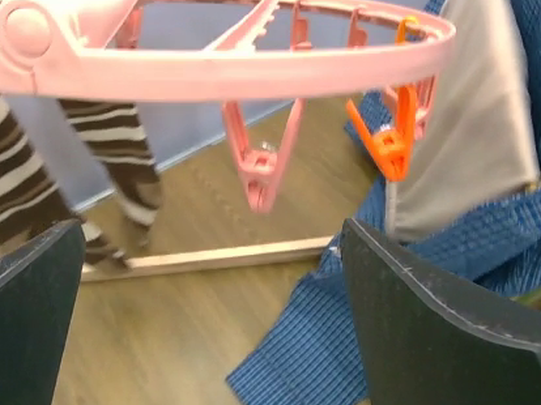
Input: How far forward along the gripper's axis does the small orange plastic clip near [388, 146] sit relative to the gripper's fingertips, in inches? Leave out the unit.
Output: 4.2
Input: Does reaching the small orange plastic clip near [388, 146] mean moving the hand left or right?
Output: right
